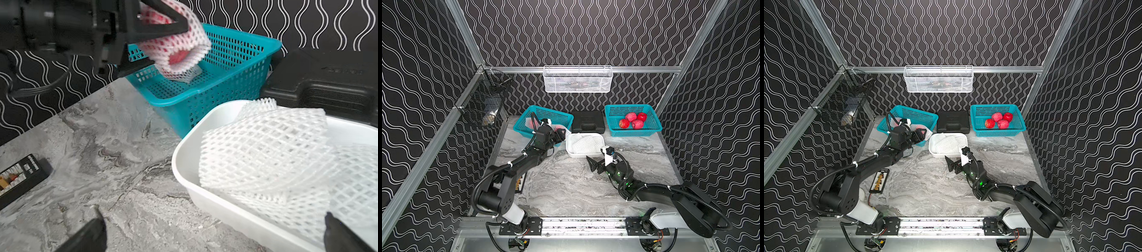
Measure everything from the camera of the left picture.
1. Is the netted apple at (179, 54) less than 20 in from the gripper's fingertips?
Yes
